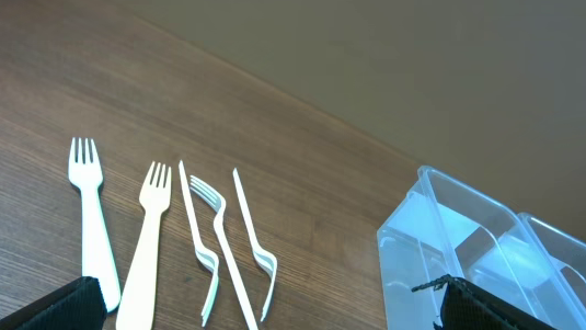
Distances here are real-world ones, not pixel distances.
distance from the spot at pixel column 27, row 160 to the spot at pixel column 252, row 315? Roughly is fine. 218 mm
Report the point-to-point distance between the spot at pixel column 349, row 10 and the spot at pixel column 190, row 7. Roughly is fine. 246 mm
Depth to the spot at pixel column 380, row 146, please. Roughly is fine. 635 mm
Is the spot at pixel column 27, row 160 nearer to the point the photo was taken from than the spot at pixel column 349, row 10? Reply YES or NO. YES
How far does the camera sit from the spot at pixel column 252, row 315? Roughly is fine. 268 mm
